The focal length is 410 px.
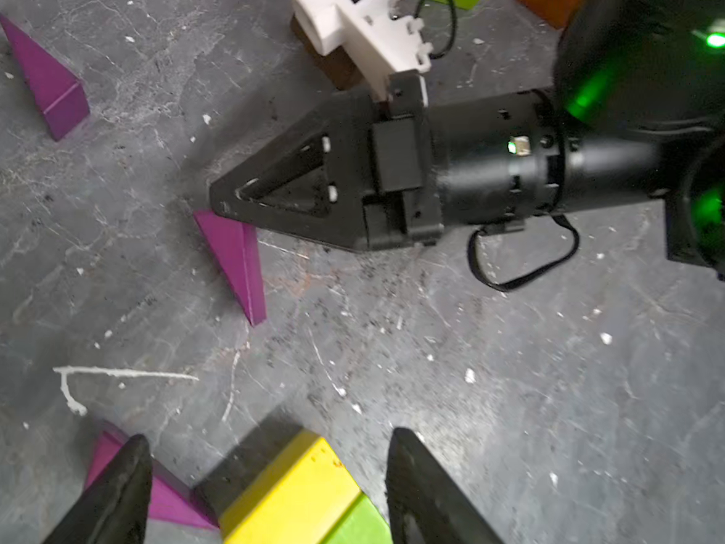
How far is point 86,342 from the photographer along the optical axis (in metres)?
0.185

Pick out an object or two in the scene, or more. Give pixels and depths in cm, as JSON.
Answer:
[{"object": "yellow-and-green block", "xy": [295, 512], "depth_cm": 18.9}]

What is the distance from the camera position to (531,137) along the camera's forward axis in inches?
7.42

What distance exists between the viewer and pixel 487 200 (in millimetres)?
195

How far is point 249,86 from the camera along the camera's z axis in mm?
251

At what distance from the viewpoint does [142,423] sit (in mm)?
191

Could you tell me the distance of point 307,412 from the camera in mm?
229

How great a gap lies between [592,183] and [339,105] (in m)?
0.110

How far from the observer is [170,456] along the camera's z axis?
195 millimetres

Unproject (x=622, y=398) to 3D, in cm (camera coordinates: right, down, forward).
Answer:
(16.2, 7.4, 32.3)

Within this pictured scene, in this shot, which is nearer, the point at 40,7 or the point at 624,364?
the point at 40,7

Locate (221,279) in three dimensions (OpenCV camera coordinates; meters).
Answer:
(-0.079, 0.004, 0.220)

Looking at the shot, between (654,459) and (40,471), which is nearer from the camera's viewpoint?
(40,471)

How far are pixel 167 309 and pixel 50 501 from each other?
3.67 inches

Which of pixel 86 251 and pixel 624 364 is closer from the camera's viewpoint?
pixel 86 251

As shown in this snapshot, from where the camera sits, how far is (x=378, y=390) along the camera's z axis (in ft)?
0.816

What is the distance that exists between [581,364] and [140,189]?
0.976 feet

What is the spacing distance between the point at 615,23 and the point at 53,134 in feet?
0.801
